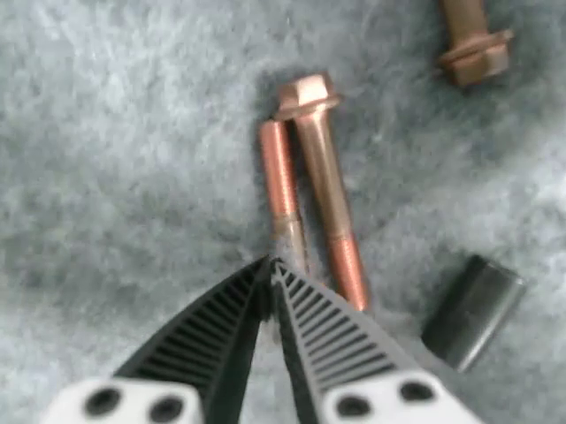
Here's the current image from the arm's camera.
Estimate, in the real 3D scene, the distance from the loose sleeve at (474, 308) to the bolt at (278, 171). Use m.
0.074 meters.

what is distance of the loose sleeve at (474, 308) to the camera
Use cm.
12.4 centimeters.

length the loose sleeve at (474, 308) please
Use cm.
3.4 centimeters.

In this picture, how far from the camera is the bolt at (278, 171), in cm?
11.9 centimeters.

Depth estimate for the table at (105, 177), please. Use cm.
12.2 centimeters.

